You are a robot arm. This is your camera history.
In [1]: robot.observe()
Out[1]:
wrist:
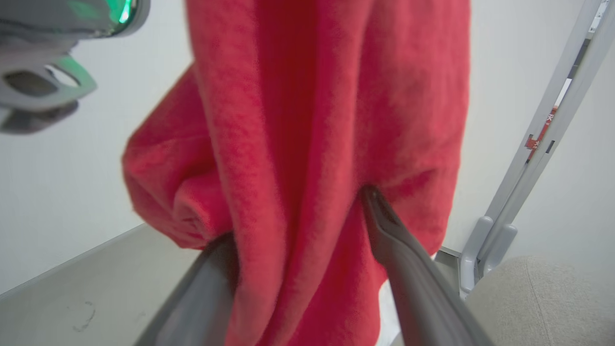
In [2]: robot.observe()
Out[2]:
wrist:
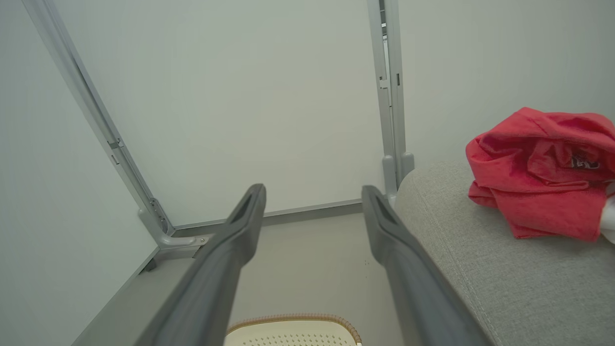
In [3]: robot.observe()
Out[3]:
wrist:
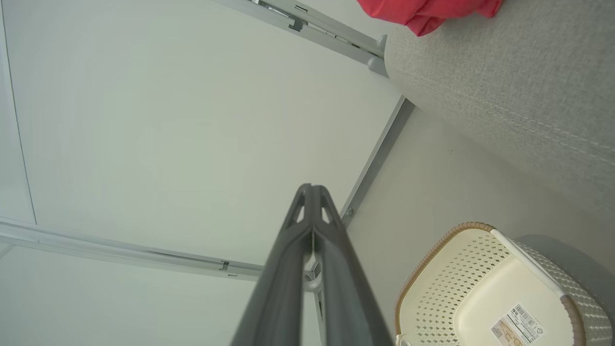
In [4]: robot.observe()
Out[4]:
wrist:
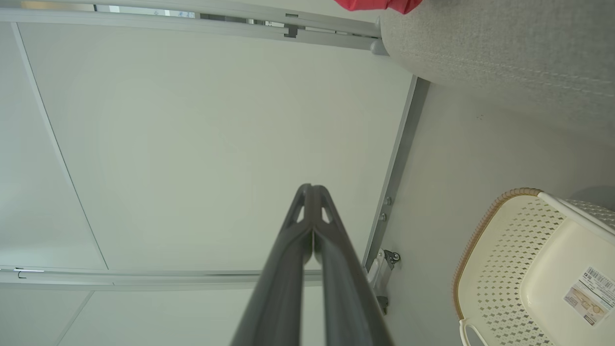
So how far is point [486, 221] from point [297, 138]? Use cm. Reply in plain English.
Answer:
roughly 58.4 centimetres
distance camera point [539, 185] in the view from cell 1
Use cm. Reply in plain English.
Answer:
Its depth is about 63.3 centimetres.
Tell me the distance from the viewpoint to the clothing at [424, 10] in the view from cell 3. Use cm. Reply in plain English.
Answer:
Around 21.2 centimetres.
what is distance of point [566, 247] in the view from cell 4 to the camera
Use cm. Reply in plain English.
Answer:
It's 39.8 centimetres away.
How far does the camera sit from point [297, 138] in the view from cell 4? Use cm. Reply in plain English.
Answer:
About 83.6 centimetres from the camera.
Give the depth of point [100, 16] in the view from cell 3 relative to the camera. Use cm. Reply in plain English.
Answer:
Roughly 61.3 centimetres from the viewpoint.
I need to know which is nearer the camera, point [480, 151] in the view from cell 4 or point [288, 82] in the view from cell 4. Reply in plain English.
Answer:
Point [480, 151] in the view from cell 4 is closest.
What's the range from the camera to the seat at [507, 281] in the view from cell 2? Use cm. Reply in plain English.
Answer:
Depth: 24.5 centimetres.
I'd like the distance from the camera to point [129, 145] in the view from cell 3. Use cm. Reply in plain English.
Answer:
Its depth is about 78.4 centimetres.
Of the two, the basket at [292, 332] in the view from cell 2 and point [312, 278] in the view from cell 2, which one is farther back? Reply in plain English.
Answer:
I'd go with point [312, 278] in the view from cell 2.
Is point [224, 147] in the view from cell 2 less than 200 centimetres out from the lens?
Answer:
Yes
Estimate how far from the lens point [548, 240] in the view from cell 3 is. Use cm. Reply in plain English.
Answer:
About 40.3 centimetres from the camera.
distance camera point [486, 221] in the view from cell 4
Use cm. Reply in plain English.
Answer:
Maybe 40.1 centimetres.
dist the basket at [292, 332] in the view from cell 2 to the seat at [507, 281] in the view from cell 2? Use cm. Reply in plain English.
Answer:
It's about 39.1 centimetres.
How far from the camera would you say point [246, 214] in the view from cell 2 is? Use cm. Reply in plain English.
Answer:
Estimated at 9.0 centimetres.
